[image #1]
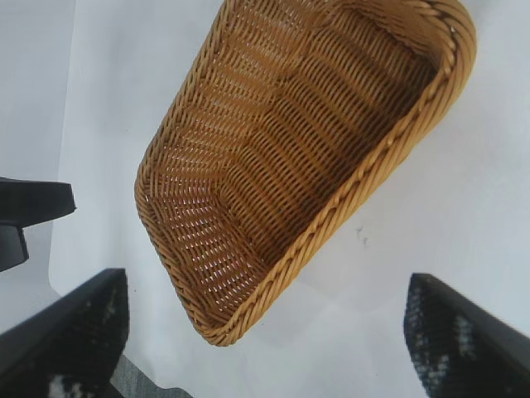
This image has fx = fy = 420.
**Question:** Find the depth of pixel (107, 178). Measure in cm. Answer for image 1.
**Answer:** Seen from the camera, pixel (107, 178) lies at a depth of 59.0 cm.

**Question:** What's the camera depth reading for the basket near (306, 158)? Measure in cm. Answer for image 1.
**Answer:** The basket near (306, 158) has a depth from the camera of 36.5 cm.

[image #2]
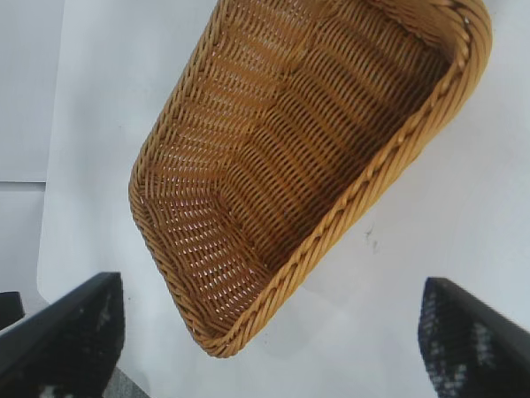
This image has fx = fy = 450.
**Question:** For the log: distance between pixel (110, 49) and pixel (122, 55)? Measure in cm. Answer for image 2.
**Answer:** Going straight from pixel (110, 49) to pixel (122, 55) covers 3.3 cm.

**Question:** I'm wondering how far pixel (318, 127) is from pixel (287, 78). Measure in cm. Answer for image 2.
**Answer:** The distance of pixel (287, 78) from pixel (318, 127) is about 5.6 cm.

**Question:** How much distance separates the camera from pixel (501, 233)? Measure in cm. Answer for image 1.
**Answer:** Seen from the camera, pixel (501, 233) lies at a depth of 26.9 cm.

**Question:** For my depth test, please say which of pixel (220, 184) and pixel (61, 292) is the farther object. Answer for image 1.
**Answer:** Checking pixel (220, 184) against pixel (61, 292), the farther from the camera turns out to be pixel (61, 292).

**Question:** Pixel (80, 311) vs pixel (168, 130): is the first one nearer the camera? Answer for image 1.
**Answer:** yes

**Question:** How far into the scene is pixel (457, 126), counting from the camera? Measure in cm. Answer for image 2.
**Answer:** From where the picture was taken, pixel (457, 126) is about 29.3 cm away.

